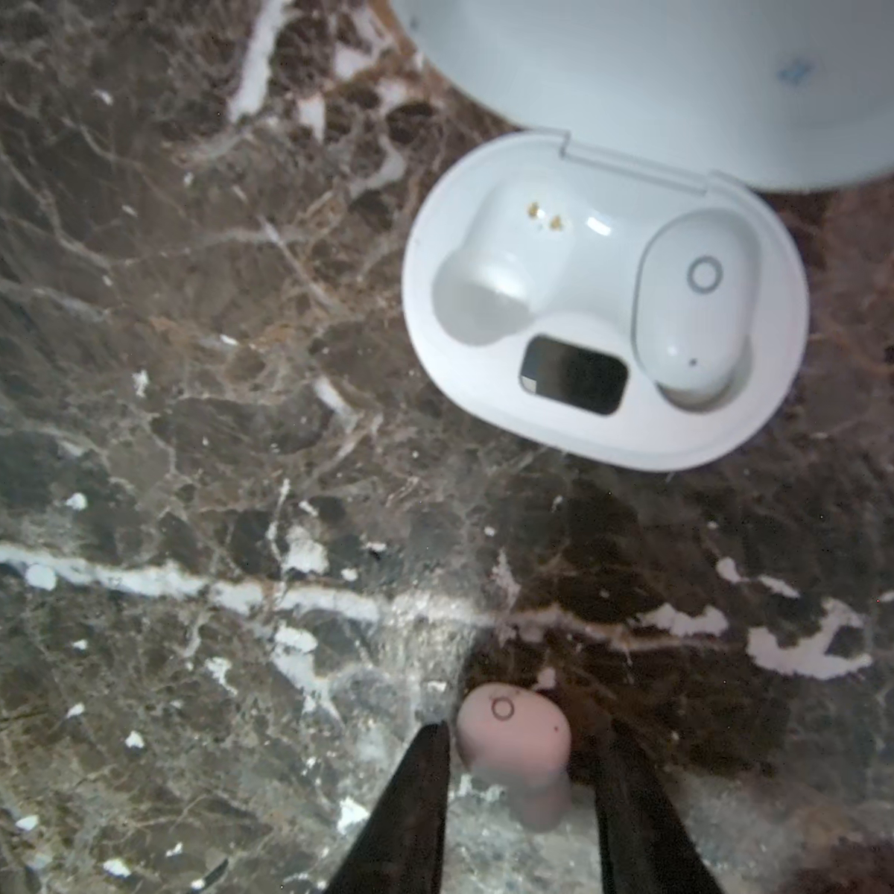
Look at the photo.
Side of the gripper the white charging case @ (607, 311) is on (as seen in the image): right
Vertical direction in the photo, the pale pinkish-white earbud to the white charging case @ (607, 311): up.
